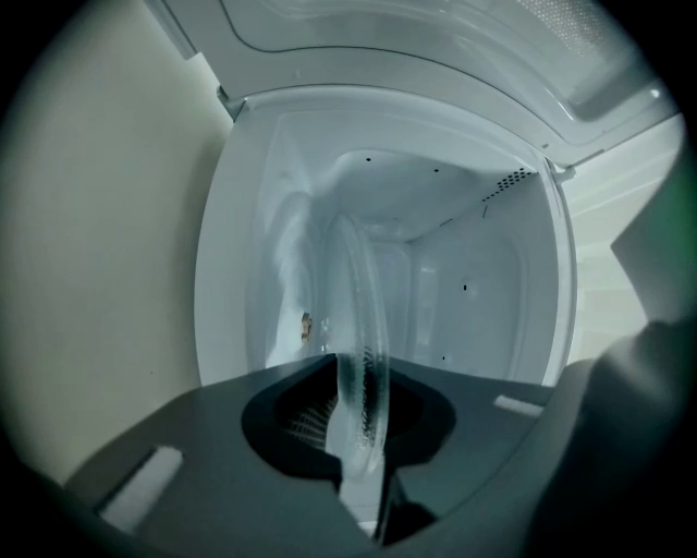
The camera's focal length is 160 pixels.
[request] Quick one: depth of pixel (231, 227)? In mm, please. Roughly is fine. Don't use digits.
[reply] sixty-three millimetres
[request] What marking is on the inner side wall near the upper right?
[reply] It has a cluster of small dark holes arranged in rows.
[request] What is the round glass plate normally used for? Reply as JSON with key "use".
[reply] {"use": "holding and rotating food while it heats"}
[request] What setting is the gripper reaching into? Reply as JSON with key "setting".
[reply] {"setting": "the inside of an open microwave"}
